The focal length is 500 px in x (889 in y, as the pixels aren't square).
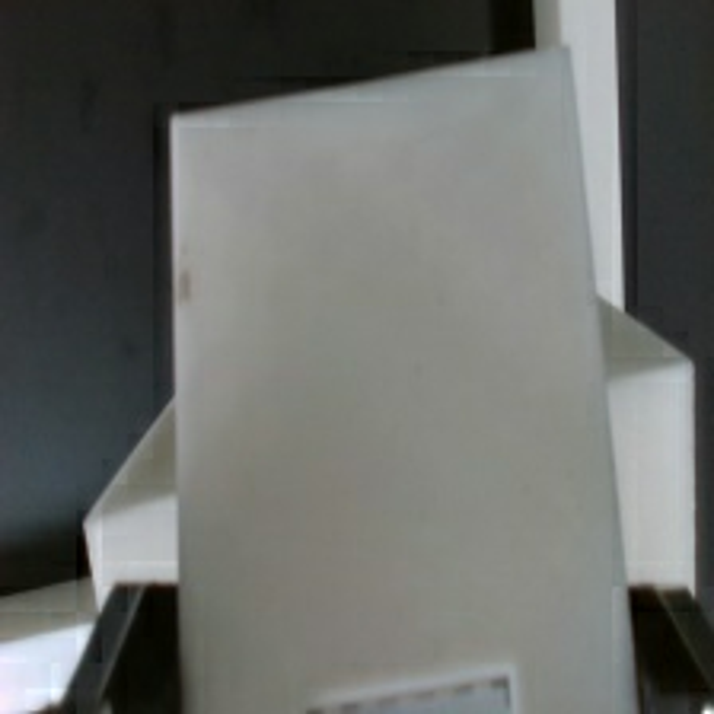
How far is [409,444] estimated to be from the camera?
0.06 meters

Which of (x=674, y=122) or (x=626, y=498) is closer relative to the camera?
(x=626, y=498)

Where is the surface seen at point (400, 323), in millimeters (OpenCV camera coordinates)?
(5, -2, 65)

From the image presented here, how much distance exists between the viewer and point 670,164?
221 mm

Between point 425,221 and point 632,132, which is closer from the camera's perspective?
point 425,221

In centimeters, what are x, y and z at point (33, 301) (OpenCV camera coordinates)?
(-15.1, -1.3, 23.2)

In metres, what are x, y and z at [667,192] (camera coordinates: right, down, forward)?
(0.134, -0.039, 0.222)

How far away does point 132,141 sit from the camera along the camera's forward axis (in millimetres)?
223

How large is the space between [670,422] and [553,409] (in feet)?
0.16

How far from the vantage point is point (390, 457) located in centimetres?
6.4

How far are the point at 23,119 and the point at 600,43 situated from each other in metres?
0.24

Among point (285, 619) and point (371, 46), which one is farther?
point (371, 46)

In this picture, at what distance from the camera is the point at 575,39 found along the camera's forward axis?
18.6cm

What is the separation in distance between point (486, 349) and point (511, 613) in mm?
19

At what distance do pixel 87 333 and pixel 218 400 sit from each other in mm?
201

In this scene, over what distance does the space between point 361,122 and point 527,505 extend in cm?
3.5

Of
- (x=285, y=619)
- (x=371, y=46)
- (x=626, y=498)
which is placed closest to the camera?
(x=285, y=619)

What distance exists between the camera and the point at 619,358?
0.326ft

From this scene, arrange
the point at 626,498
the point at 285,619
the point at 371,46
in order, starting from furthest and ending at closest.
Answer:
the point at 371,46 > the point at 626,498 > the point at 285,619

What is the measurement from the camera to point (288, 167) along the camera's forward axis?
0.213 ft

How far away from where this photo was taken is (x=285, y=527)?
0.06 m

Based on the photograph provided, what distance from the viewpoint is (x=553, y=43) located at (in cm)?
19.4

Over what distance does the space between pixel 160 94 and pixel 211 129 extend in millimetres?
176
